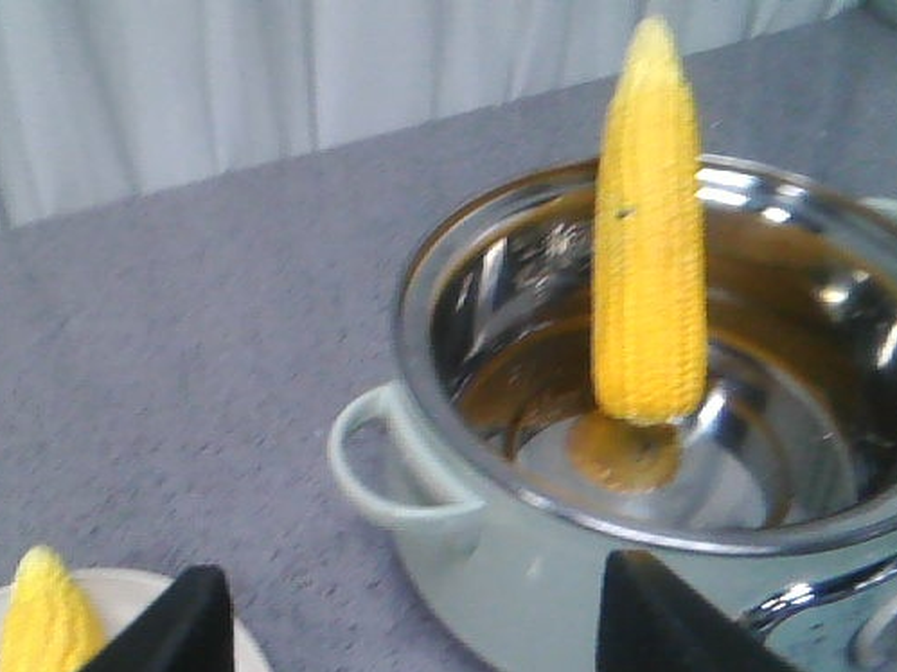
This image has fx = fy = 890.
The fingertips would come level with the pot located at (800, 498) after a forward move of 25.5 centimeters.
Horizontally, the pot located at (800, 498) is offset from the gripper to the right.
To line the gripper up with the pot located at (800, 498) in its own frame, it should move 17.8 centimeters right and 12.4 centimeters down.
